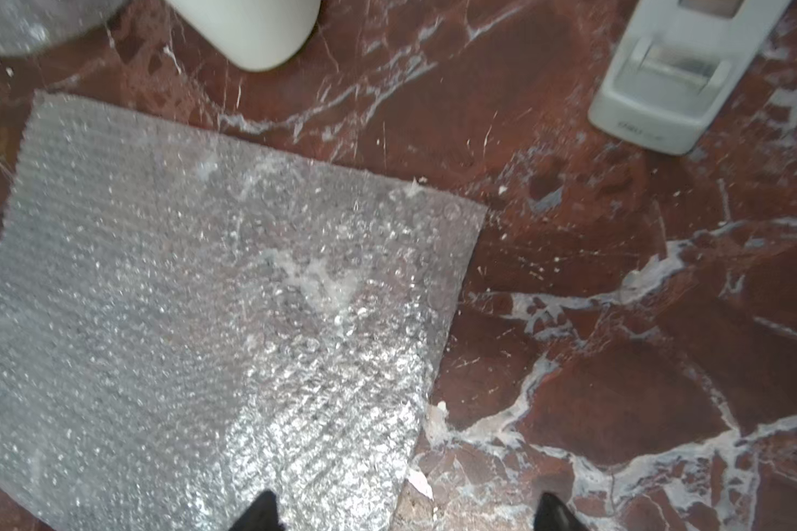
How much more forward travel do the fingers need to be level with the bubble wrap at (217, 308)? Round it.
0.16 meters ahead.
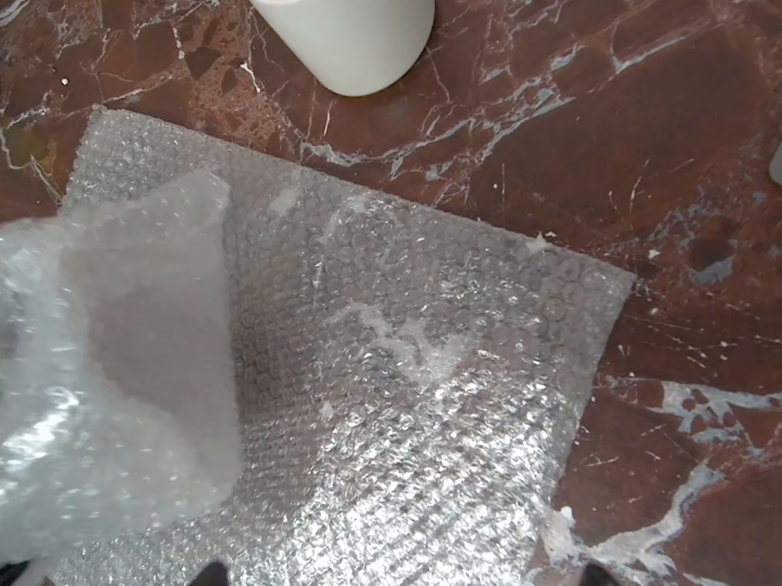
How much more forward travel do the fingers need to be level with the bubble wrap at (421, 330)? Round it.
0.16 meters ahead.
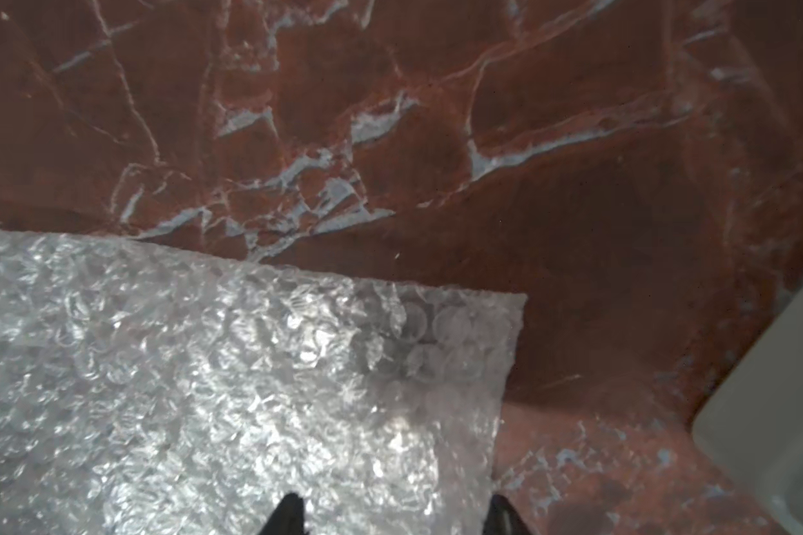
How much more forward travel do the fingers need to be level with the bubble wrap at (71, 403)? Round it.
0.04 meters ahead.
